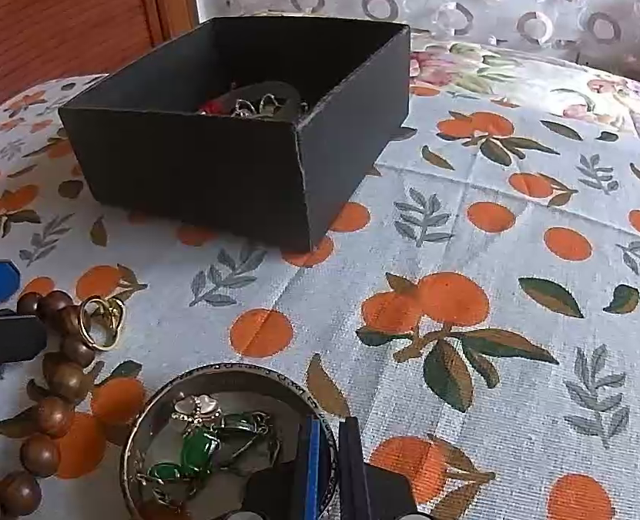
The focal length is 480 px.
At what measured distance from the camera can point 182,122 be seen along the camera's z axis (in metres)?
0.162

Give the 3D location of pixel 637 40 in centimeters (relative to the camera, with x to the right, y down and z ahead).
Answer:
(126.1, -93.6, 145.6)

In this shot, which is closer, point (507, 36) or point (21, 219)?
point (21, 219)

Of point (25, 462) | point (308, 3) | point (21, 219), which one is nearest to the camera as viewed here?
point (25, 462)

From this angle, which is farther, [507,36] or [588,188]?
[507,36]

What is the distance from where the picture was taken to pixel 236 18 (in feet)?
0.848

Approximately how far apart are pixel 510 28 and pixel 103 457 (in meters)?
2.065

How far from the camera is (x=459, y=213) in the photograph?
0.197 m

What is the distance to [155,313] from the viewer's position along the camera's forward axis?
0.553 feet

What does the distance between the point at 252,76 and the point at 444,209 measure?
15.1 cm

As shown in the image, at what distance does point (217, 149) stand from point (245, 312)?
0.059 meters

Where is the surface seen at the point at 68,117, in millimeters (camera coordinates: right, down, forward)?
(-114, -68, 188)

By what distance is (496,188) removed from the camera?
0.688 ft

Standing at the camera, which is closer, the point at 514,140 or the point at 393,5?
the point at 514,140

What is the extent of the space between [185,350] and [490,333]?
0.338ft

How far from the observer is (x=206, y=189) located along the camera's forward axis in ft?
0.597

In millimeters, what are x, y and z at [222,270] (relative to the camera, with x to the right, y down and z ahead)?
(-38, 4, 182)

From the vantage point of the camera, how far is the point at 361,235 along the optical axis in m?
0.191

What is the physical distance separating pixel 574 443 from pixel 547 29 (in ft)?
6.601

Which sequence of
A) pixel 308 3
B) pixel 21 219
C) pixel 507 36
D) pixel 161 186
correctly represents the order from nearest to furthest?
pixel 161 186
pixel 21 219
pixel 507 36
pixel 308 3

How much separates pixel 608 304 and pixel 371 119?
0.125m

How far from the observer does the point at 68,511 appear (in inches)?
4.45

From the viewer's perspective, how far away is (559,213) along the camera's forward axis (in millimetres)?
195
